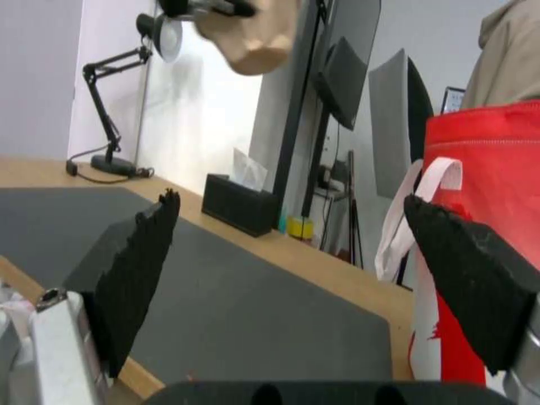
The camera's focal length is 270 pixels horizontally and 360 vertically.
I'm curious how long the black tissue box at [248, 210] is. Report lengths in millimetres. 234 mm
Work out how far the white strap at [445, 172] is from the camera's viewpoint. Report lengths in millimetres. 248 mm
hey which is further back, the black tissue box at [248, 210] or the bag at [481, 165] the black tissue box
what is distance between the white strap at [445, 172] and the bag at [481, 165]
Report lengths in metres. 0.027 m
